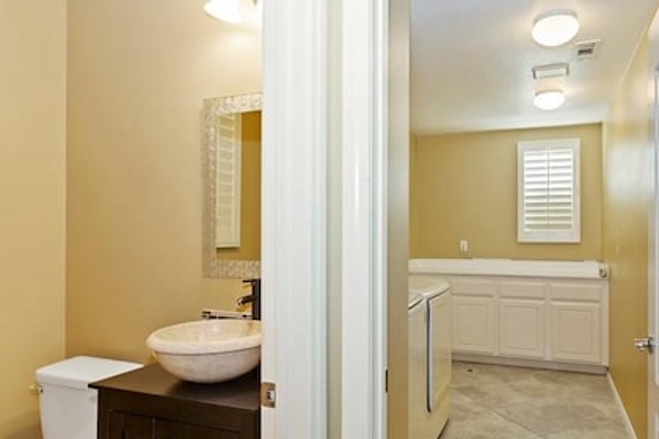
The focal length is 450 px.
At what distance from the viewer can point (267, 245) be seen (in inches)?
40.9

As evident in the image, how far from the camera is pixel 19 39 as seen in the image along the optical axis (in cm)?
216

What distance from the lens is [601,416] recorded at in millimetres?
2875

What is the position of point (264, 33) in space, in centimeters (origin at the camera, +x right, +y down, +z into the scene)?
(-14, -41, 107)

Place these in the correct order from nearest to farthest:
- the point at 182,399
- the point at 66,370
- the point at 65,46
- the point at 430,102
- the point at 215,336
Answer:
the point at 182,399, the point at 215,336, the point at 66,370, the point at 65,46, the point at 430,102

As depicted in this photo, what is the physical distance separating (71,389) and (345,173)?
5.07 ft

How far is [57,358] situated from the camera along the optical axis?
2189mm

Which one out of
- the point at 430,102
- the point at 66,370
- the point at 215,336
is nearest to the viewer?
the point at 215,336

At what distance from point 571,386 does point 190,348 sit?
139 inches

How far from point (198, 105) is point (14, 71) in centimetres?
84

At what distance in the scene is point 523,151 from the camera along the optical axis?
14.8 ft

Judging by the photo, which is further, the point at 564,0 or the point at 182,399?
the point at 564,0

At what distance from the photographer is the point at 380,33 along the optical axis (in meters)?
1.04

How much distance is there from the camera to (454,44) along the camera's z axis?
2.55 metres

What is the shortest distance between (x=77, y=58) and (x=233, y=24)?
845 mm

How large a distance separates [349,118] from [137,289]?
1.43m

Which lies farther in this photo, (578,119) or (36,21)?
(578,119)

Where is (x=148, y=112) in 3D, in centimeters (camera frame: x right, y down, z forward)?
(-75, -44, 205)

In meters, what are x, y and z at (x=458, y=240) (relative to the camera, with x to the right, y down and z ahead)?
(1.45, 0.24, 4.85)

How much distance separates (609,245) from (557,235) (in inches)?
30.6

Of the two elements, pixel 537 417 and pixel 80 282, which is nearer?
pixel 80 282

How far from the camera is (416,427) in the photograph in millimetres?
1999

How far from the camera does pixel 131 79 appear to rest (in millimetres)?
2092
